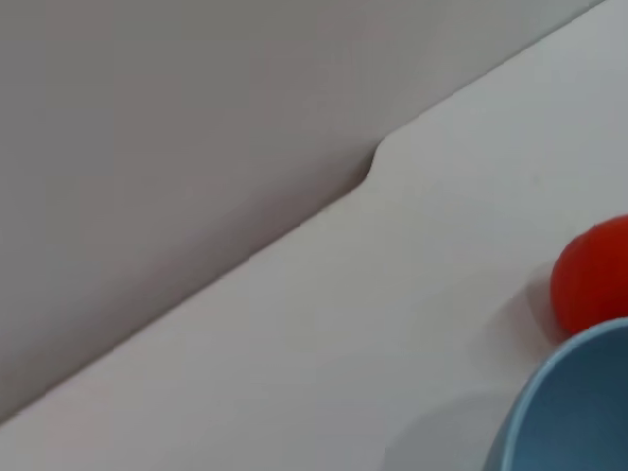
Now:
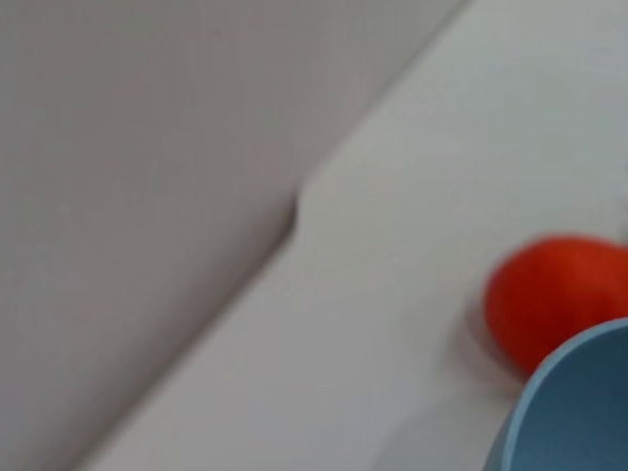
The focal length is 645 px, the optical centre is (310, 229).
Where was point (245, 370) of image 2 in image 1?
[293, 289]
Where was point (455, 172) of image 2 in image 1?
[541, 166]
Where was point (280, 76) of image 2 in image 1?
[394, 22]
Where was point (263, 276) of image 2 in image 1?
[328, 213]
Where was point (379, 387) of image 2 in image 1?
[425, 334]
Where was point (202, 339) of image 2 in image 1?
[255, 255]
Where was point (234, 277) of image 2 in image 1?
[297, 213]
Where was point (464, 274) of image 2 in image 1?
[533, 255]
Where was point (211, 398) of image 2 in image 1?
[255, 304]
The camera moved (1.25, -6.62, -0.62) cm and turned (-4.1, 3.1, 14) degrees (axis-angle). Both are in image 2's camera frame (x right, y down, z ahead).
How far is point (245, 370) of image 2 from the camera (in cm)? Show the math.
Same point in image 1: (293, 289)
Lens distortion: small
With the camera's turn undone = (293, 289) rotated by (4.1, -3.1, -14) degrees = (268, 250)
Shift in y = 250 - 370 = -120 px
Pixels from centre = 250 - 229 = 21 px
Depth = (focal length * move down - pixels from centre * move ahead) / shift = (645 * (-6.62) - 21 * (-0.62)) / (-120) = (-4269.9 - (-13.02)) / (-120) = -4256.88 / (-120) = 35.5 cm
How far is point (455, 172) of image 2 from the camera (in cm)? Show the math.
Same point in image 1: (541, 166)
Lens distortion: small
With the camera's turn undone = (541, 166) rotated by (4.1, -3.1, -14) degrees = (478, 71)
Shift in y = 71 - 172 = -101 px
Pixels from centre = 71 - 229 = -158 px
Depth = (focal length * move down - pixels from centre * move ahead) / shift = (645 * (-6.62) - (-158) * (-0.62)) / (-101) = (-4269.9 - 97.96) / (-101) = -4367.86 / (-101) = 43.2 cm
